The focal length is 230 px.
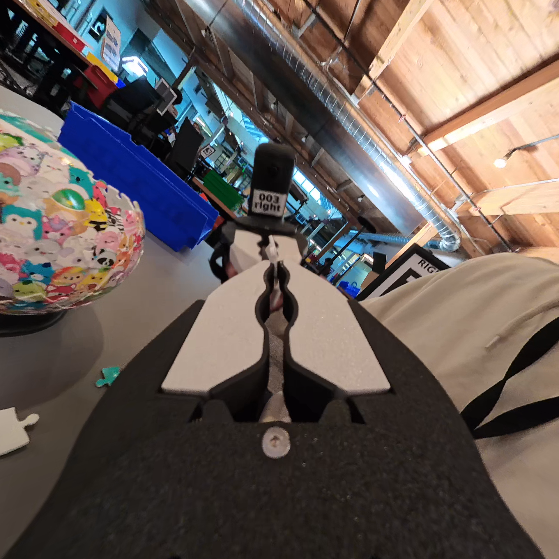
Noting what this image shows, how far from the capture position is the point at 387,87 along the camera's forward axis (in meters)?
3.435

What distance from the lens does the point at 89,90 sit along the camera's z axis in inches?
85.07

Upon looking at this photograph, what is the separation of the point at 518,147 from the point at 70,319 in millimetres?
4123

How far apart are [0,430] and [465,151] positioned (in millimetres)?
4613

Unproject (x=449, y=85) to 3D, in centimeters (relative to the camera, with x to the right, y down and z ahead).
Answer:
(201.3, -229.8, 277.4)

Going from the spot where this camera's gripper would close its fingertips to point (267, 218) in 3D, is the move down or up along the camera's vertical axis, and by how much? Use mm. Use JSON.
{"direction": "up", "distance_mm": 67}

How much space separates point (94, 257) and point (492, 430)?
348mm

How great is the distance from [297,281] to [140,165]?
465 millimetres

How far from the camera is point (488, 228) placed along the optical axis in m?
3.997

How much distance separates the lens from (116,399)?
0.199ft

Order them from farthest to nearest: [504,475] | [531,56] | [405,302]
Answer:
[531,56]
[405,302]
[504,475]

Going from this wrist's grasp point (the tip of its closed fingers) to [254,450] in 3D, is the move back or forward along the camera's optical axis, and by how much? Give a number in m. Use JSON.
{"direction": "back", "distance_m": 0.095}

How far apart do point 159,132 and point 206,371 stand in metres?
4.234

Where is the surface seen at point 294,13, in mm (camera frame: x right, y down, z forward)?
(200, -3555, 3131)

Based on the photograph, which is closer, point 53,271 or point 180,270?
point 53,271

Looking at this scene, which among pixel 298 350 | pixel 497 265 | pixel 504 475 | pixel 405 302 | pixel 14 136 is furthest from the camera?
pixel 405 302

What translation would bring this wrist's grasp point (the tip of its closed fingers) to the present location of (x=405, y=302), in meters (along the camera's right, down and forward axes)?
(0.222, 0.051, 0.269)

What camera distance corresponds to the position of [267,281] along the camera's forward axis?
10.8 centimetres

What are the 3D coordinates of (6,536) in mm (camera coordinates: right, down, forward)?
(-122, 114, 104)

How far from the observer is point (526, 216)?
338.4 cm

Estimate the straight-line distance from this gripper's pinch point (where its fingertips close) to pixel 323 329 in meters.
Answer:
0.070

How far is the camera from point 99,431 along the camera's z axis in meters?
0.054

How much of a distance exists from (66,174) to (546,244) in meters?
5.377

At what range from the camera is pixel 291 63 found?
3291 millimetres

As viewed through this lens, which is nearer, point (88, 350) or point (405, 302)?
point (88, 350)

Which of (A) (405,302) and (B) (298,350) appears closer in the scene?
(B) (298,350)

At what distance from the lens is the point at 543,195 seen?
8.924ft
